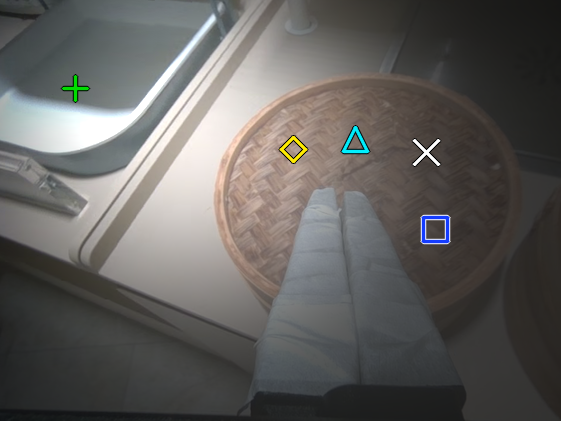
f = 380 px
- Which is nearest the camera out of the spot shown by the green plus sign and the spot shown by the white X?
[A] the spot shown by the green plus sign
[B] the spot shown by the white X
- B
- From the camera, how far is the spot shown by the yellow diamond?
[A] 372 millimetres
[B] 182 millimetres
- A
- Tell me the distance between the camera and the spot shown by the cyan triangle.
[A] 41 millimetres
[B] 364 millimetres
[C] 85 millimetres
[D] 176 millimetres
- B
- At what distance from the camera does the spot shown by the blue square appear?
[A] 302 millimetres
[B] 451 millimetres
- A
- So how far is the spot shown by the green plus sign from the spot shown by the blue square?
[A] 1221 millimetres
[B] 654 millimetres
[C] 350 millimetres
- B
